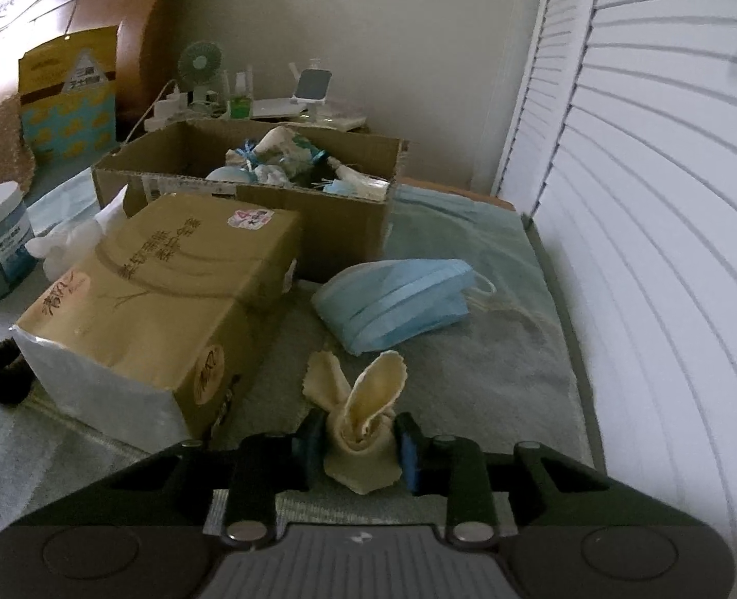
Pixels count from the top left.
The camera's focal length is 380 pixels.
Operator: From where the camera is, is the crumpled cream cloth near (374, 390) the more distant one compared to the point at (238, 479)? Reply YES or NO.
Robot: YES
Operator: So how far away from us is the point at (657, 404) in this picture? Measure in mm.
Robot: 146 millimeters
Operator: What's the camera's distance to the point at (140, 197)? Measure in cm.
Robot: 22.9 centimeters
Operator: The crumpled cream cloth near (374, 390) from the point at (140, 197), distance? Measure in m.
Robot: 0.218 meters
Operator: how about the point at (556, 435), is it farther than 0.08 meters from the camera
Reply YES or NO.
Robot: YES
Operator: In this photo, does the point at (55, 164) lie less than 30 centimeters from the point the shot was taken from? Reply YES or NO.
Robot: NO
